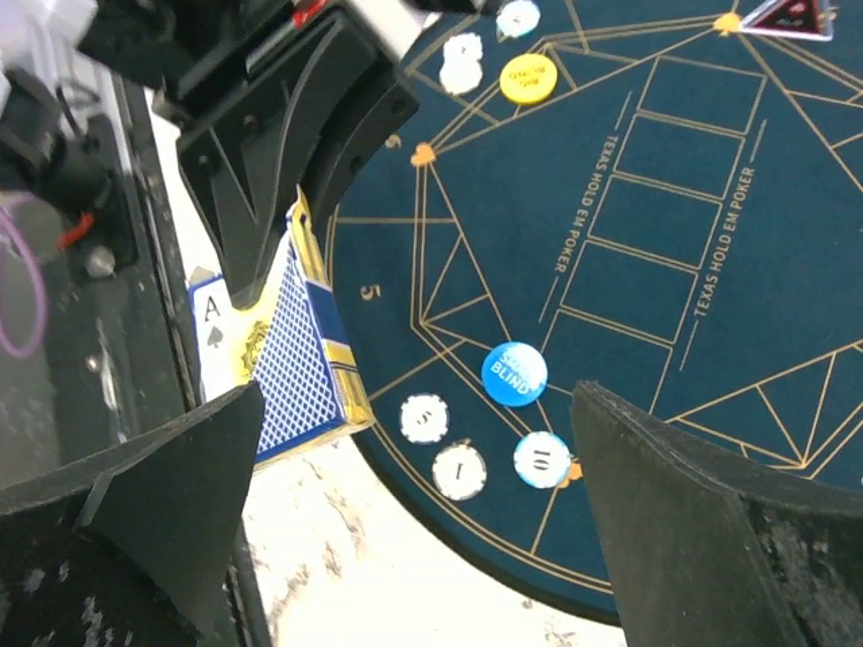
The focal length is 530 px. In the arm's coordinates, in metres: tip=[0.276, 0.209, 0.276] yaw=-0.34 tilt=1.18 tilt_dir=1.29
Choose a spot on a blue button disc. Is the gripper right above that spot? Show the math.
Blue button disc: at (514, 367)
Where the gripper would land: (482, 455)
Error right in the picture ≈ 0.027 m
Error up in the picture ≈ 0.065 m
Picture right, in the arm's axes = (cos(yaw), sin(yaw)) = (cos(-0.34), sin(-0.34)) = (0.943, -0.333)
Picture up, in the arm's axes = (-sin(yaw), cos(yaw)) = (0.333, 0.943)
Move = error right × picture right + error up × picture up = 0.027 × (0.943, -0.333) + 0.065 × (0.333, 0.943) = (0.047, 0.052) m
Goal = tip + move = (0.276, 0.209) + (0.047, 0.052) = (0.323, 0.261) m
Length of the move = √(0.047² + 0.052²) = 0.070 m
Lined up (within 0.02 m)? 0.070 ≥ 0.02, so no
